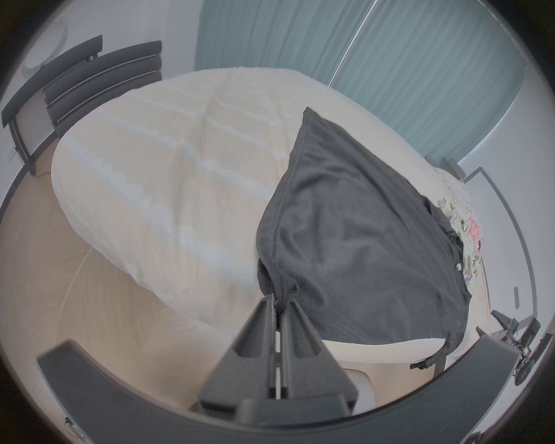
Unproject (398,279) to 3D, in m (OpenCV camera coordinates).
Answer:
(0.146, 0.069, 0.143)

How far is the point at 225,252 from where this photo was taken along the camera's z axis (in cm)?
11.2

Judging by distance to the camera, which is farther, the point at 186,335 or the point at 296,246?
the point at 186,335

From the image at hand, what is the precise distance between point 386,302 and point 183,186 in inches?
9.18

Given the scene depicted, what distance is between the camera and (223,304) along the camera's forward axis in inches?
4.03

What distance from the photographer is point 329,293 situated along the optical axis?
0.374 ft

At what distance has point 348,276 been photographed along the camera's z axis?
5.03 inches

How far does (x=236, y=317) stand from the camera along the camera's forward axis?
0.104 metres

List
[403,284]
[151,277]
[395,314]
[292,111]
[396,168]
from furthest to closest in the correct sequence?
[396,168]
[292,111]
[403,284]
[395,314]
[151,277]

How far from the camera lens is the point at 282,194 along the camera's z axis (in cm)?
15.2

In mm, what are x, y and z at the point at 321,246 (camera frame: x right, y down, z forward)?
(43, 23, 138)

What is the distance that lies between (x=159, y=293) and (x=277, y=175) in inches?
6.69

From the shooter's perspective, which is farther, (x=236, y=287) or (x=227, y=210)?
(x=227, y=210)

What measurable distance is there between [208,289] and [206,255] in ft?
0.083

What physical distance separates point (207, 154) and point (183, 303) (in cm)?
15.1

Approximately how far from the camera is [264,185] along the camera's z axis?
0.155 m

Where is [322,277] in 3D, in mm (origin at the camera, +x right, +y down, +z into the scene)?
(38, 47, 119)

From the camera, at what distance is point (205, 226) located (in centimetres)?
11.4

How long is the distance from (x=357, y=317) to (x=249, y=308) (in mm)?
97

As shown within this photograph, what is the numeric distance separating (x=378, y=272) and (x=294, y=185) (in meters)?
0.135

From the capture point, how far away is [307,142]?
225mm

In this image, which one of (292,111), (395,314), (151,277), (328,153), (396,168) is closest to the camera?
(151,277)

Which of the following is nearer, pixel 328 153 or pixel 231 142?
pixel 231 142
